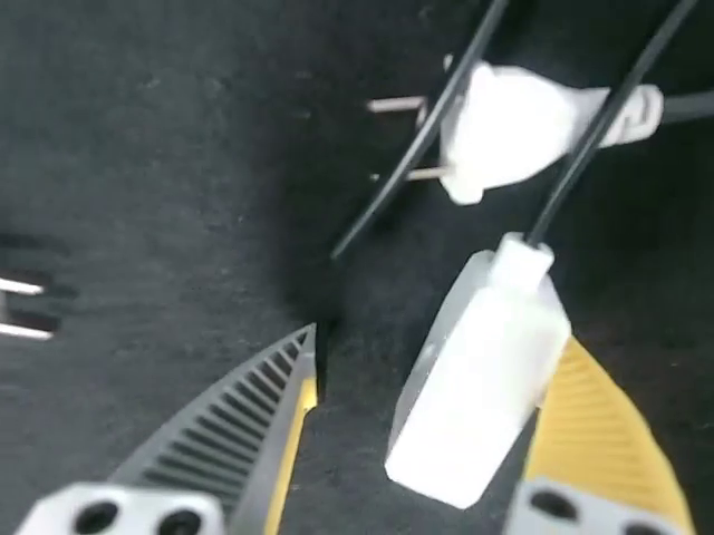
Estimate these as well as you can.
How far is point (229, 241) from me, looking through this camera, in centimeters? 10.7cm
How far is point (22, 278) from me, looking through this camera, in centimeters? 10.4cm
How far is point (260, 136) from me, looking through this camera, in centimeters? 9.5cm
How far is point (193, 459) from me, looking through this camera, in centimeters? 8.2cm
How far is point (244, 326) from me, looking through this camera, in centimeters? 11.9cm
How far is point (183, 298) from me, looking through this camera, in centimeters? 11.4cm
